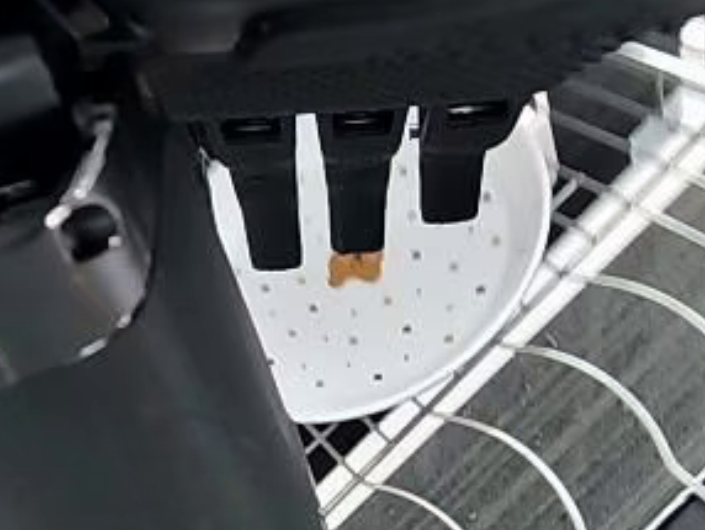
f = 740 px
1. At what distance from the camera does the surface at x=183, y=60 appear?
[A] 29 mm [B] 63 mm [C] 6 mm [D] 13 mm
[B]
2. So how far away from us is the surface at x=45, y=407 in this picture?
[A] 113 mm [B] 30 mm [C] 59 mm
[C]
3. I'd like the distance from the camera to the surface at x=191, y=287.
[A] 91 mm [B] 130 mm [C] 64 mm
[C]
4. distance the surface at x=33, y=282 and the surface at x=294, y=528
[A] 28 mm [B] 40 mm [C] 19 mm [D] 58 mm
[B]
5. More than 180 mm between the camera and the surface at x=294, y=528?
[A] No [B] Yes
[A]
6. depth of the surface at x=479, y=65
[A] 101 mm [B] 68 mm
[B]
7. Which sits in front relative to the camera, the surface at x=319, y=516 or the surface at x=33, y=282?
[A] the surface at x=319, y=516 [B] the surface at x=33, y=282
[B]
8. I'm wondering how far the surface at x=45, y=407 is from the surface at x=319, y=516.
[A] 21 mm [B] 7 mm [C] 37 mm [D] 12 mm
[C]
